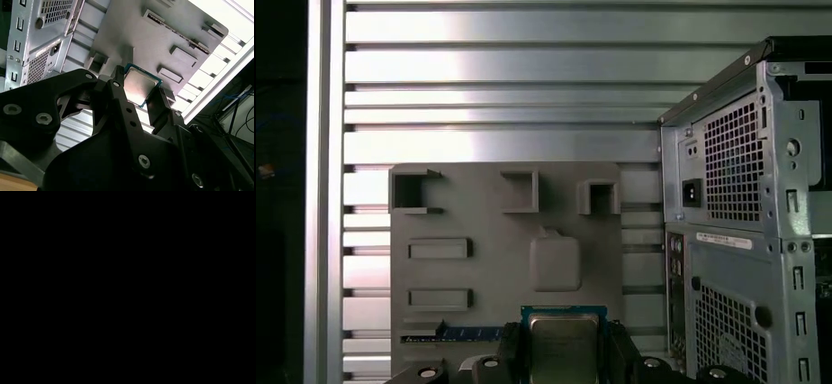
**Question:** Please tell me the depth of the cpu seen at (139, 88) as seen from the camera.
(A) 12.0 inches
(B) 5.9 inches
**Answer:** (B)

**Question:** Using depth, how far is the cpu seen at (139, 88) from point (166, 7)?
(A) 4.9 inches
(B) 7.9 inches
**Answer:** (B)

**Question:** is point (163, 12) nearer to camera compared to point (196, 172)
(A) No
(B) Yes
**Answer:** (A)

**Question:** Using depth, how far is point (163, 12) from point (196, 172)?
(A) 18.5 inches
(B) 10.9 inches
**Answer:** (B)

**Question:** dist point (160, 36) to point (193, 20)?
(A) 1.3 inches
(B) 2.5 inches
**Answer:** (B)

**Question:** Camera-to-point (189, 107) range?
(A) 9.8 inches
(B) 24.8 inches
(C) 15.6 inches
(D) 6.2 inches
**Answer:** (C)

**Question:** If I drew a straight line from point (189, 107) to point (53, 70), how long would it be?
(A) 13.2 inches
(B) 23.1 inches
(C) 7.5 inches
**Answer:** (A)

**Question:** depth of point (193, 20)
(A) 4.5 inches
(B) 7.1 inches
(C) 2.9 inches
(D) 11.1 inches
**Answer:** (D)

